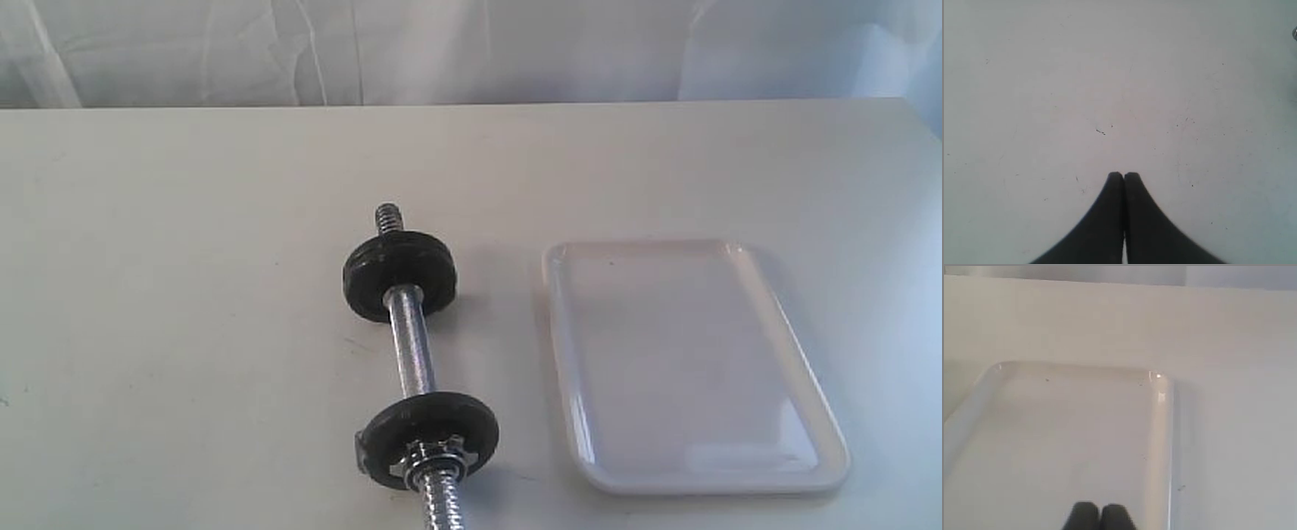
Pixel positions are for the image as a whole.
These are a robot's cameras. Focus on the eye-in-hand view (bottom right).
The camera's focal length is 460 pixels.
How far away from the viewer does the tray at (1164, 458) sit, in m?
0.382 m
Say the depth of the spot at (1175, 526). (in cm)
32.6 cm
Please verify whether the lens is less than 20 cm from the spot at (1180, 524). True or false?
false
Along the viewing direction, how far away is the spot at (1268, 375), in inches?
19.5 in
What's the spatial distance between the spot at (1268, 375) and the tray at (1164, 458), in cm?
18.0 cm
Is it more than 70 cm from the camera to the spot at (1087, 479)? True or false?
false
